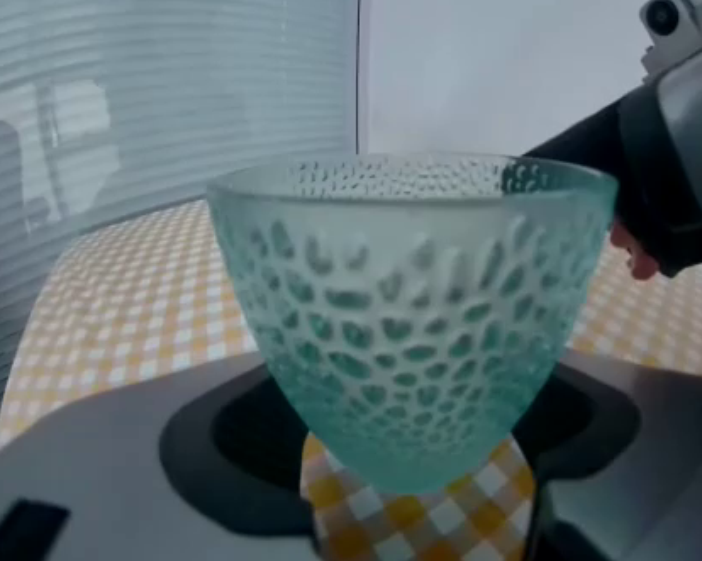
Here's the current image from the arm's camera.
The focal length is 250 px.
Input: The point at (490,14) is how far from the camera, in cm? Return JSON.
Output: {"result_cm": 25.3}
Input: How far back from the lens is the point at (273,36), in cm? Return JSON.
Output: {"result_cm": 31.1}
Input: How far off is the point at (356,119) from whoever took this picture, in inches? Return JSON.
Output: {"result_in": 19.0}
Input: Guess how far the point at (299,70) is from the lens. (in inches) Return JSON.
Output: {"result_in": 14.5}
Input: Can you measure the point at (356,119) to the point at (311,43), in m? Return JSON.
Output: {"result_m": 0.184}
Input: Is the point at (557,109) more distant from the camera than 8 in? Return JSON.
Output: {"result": true}
